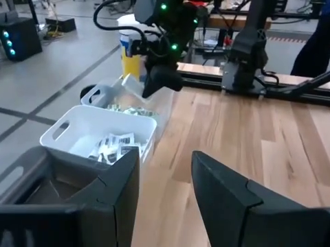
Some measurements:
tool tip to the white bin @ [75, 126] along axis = 36.8 cm.
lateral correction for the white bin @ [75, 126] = Left by 17.5 cm.
